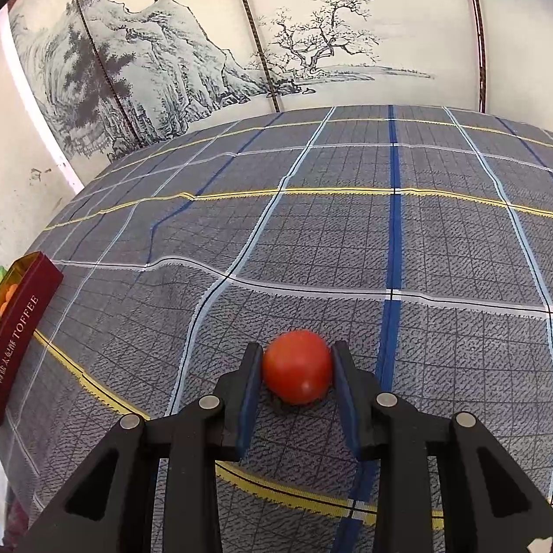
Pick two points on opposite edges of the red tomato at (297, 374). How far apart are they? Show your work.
Real size ≈ 3.3 cm
Endpoints: (297, 329), (297, 406)
Apparent size = 406 − 329 = 77 px
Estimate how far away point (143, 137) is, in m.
0.69
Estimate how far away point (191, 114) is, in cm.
61.5
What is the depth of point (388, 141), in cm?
27.8
